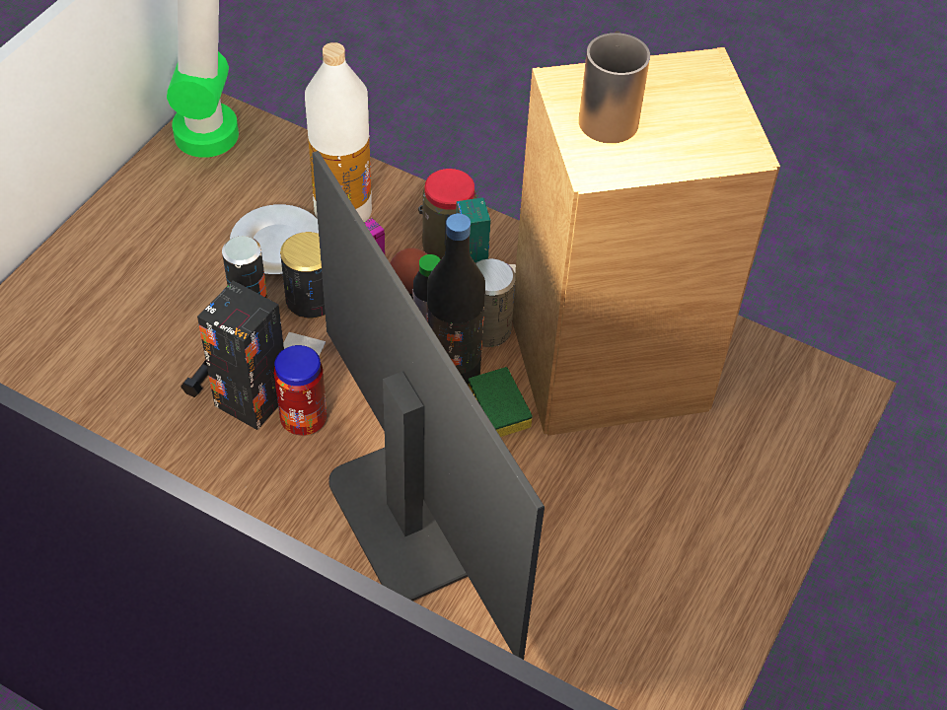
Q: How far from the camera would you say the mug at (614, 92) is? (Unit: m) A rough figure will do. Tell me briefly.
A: Depth: 1.5 metres.
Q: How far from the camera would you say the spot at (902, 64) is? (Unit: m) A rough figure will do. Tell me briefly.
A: Depth: 3.4 metres.
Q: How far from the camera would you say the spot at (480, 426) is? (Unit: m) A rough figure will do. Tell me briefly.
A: Depth: 1.4 metres.
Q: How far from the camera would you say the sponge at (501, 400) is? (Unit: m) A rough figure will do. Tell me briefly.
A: Depth: 1.9 metres.
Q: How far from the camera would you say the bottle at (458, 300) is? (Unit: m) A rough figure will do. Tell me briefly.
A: Depth: 1.8 metres.
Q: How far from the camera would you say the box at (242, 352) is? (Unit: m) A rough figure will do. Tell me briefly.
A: Depth: 1.8 metres.
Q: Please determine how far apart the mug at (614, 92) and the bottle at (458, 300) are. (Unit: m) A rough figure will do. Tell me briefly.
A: Approximately 0.4 metres.
